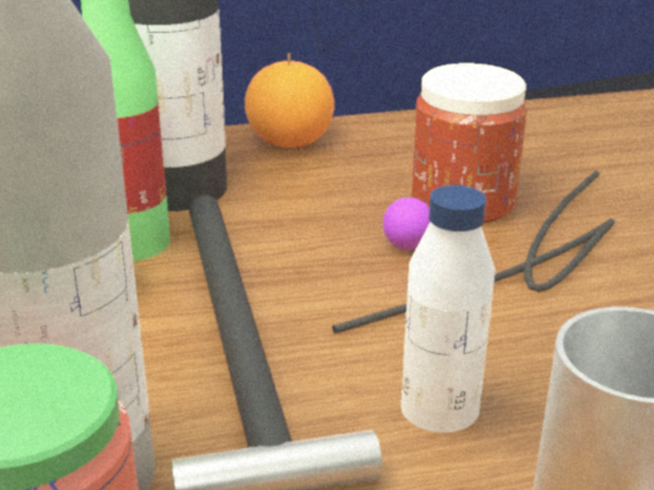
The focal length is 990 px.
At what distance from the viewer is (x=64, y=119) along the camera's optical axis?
0.41 m

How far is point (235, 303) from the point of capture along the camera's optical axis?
65.5 centimetres

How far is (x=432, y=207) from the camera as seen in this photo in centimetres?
52.8

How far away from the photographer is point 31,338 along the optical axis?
449 mm

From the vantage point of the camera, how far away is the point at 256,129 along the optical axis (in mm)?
922

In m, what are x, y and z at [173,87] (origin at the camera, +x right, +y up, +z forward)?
(-0.119, 0.121, 0.776)

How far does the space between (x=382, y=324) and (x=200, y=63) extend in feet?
0.84

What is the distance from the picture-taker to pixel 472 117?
0.76m

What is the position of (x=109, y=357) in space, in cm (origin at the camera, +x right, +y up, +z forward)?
(-10.4, -5.4, 47.5)

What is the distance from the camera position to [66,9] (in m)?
0.42

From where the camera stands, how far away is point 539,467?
510mm

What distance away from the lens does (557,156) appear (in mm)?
933

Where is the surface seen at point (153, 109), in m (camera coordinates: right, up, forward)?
(-0.123, 0.096, 0.716)
